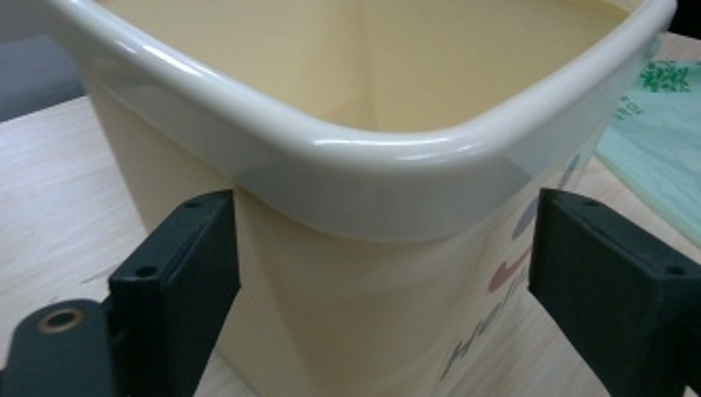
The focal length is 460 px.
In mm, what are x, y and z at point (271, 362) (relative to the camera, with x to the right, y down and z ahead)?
(-27, 57, 159)

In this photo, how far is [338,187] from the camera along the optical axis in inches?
2.89

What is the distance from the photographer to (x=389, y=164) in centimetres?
7.1

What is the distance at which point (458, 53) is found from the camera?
0.816ft

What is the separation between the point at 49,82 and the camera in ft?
5.71

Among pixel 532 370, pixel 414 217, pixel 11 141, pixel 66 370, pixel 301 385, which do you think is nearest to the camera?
pixel 66 370

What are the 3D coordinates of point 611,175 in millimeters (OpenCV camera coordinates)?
(178, -16, 309)

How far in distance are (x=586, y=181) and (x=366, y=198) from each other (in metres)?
0.28

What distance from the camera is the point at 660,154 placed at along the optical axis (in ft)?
1.05

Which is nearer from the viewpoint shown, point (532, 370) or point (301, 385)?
point (301, 385)

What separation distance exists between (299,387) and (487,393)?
88mm

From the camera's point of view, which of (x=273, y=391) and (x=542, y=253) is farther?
(x=273, y=391)

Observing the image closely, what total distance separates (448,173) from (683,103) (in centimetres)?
41.4

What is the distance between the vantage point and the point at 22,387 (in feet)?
0.17

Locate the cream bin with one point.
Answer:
(366, 122)

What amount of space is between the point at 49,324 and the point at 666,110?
44.2cm

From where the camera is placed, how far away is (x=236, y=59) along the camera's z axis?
247mm

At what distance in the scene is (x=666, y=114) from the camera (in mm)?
368
